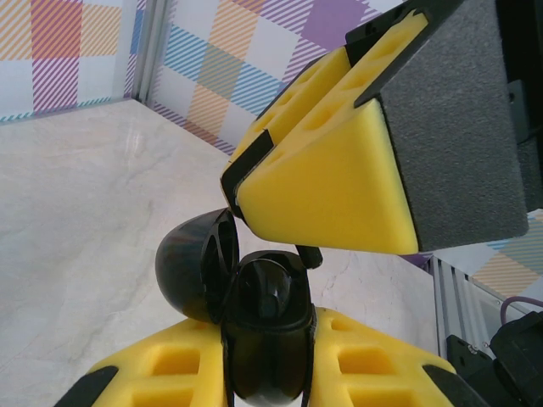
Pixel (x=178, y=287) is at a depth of 8 centimetres.
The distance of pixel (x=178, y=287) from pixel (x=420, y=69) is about 7 centimetres.
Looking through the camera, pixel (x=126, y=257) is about 39 centimetres away.
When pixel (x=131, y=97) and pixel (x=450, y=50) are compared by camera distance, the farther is pixel (x=131, y=97).
